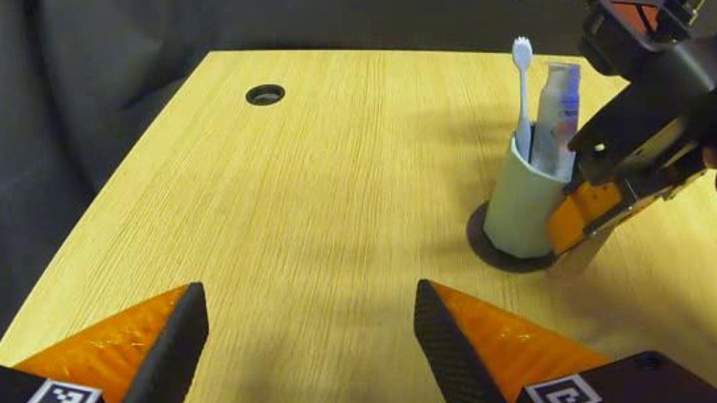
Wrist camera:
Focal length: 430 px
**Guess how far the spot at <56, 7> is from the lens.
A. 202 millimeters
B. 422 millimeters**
B.

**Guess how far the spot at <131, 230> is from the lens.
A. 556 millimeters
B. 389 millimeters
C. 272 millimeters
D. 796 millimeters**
B.

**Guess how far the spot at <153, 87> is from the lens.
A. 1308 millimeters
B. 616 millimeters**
B.

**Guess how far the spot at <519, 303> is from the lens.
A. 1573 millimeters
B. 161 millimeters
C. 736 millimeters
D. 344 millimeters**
D.

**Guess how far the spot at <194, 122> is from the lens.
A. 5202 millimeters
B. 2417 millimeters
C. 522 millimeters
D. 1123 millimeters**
C.

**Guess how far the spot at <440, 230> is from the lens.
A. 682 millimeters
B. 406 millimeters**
B.

